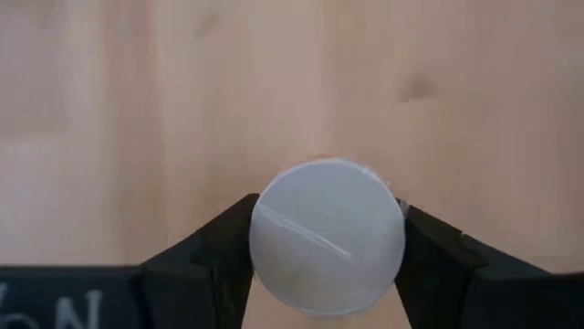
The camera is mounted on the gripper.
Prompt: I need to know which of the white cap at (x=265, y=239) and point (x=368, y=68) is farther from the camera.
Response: Point (x=368, y=68).

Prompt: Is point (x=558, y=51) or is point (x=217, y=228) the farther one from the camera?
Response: Point (x=558, y=51).

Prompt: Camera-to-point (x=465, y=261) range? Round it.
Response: 6 cm.

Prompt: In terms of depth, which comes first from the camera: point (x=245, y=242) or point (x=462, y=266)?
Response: Point (x=462, y=266).

